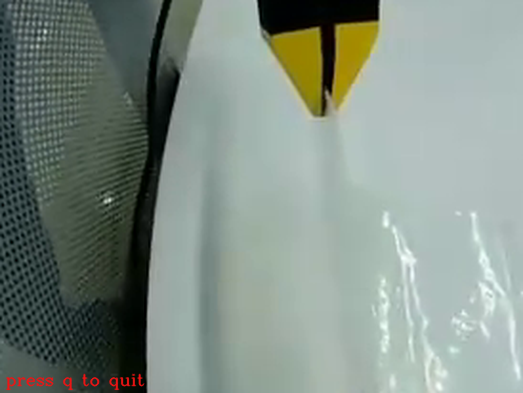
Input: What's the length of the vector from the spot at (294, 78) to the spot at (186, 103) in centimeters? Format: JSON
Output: {"estimate_cm": 10.7}
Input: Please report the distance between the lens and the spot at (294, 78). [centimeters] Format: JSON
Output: {"estimate_cm": 18.2}
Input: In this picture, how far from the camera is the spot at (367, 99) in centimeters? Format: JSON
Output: {"estimate_cm": 30.6}
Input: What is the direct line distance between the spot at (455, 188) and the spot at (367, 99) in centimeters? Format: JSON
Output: {"estimate_cm": 9.8}
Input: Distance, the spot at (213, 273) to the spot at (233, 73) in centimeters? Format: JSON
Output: {"estimate_cm": 15.0}
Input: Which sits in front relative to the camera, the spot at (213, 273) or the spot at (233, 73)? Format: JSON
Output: {"estimate": "spot at (213, 273)"}
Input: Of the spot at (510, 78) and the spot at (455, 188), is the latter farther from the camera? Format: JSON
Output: {"estimate": false}
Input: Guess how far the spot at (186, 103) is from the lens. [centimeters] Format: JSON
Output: {"estimate_cm": 26.6}
